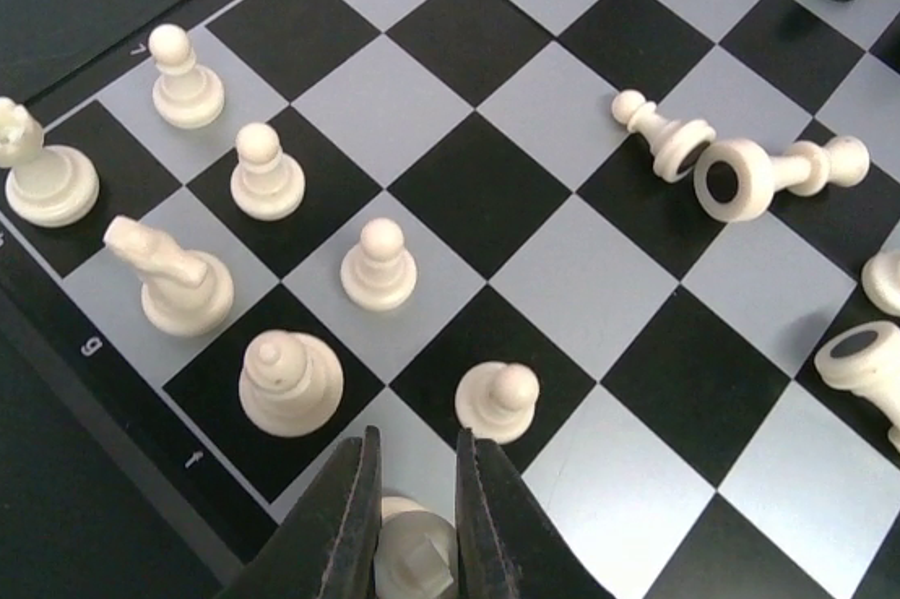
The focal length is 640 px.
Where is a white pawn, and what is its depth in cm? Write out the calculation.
Position in the image: (189, 88)
Edge pixels: (148, 40), (209, 122)
Size in pixels = √((209 − 148)² + (122 − 40)²) = 102 px
Actual size ≈ 2.3 cm
Depth = focal length × actual size ÷ size in pixels = 640 × 2.3 ÷ 102 = 14.4 cm
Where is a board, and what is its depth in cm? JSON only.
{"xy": [434, 43], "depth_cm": 16.2}
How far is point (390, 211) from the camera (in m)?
0.143
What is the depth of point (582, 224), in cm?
14.7
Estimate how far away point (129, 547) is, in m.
0.128
